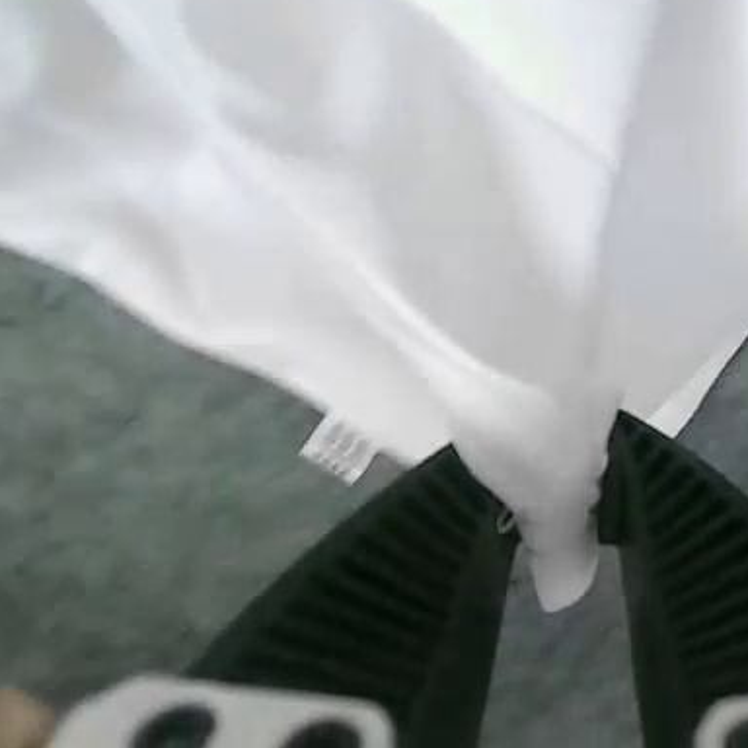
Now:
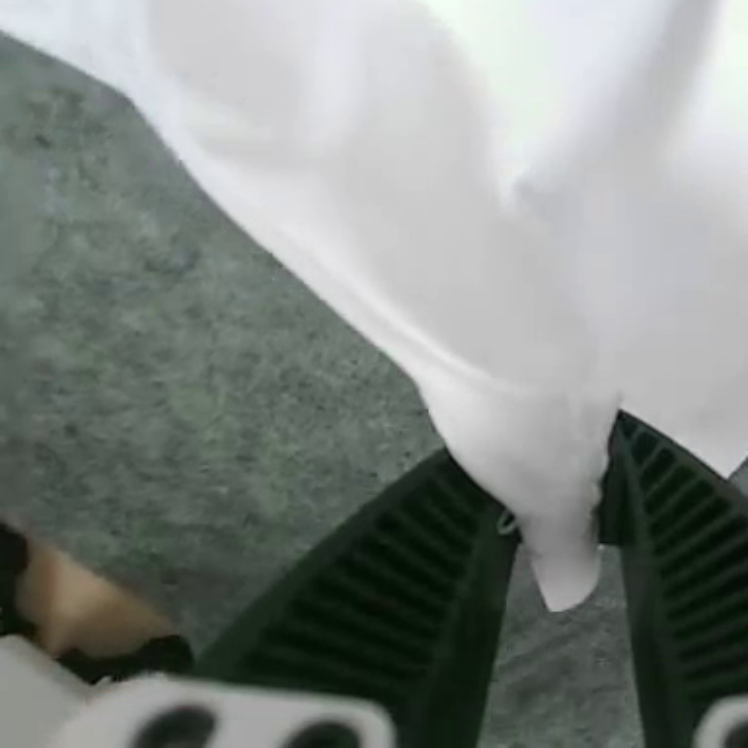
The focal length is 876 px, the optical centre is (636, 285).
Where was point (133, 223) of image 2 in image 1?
[86, 384]
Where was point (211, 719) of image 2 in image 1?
on the gripper
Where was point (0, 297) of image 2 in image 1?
out of view
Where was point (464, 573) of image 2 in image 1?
on the gripper
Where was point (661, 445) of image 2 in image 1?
on the gripper
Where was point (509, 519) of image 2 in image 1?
on the gripper
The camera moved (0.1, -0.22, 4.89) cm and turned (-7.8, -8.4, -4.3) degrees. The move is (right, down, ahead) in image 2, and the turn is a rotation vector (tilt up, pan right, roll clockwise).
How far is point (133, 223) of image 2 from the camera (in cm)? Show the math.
Match in image 1: (86, 384)
Lens distortion: small
With the camera's turn undone = (86, 384) rotated by (7.8, 8.4, 4.3) degrees = (251, 228)
Parallax in x = 251 - 133 = 118 px
Pixels from centre = 251 - 636 = -385 px
Depth = (focal length * move right - pixels from centre * move ahead) / parallax = (876 * 0.1 - (-385) * 4.89) / 118 = (87.6 - (-1882.65)) / 118 = 1970.25 / 118 = 16.7 cm
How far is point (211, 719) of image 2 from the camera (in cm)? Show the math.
Match in image 1: it moves with the camera, so can't triangulate
Depth by eye ~ 7.1 cm
